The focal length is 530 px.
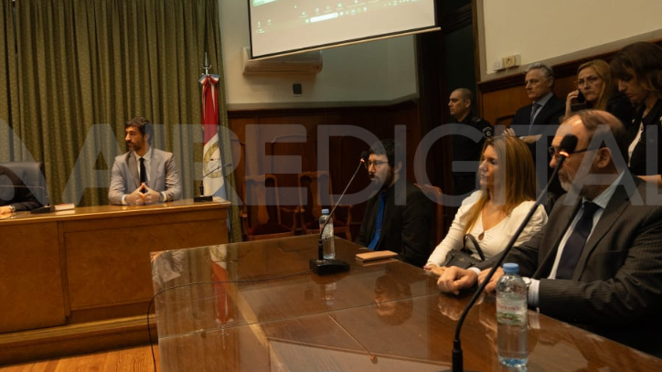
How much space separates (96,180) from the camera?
519cm

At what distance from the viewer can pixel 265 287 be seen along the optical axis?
1.72m

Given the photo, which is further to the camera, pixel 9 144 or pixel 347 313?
pixel 9 144

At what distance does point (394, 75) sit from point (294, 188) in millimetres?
1740

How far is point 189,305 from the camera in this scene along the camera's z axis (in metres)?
1.57

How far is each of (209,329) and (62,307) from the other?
79.9 inches

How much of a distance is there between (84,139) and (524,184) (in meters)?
4.48

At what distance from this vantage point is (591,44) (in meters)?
3.09

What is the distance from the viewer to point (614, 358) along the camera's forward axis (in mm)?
1038

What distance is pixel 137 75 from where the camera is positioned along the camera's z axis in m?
5.28

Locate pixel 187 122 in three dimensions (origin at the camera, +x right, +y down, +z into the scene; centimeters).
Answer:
(-150, -67, 549)

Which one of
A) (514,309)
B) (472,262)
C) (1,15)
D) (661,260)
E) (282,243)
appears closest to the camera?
(514,309)

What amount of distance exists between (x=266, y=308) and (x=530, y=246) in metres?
0.95

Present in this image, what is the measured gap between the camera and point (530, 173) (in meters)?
2.03

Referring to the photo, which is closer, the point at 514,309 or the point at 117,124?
the point at 514,309

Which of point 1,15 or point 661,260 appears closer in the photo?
point 661,260

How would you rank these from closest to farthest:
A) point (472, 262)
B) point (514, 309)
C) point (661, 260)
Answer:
point (514, 309)
point (661, 260)
point (472, 262)

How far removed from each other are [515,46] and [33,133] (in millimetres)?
4357

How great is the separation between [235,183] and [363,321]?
4.51m

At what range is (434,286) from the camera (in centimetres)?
162

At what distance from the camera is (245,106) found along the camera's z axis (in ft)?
18.7

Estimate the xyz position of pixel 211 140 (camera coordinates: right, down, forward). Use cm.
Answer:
(-123, -47, 541)

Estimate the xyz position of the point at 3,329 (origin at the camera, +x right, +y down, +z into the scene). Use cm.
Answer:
(-178, 78, 286)
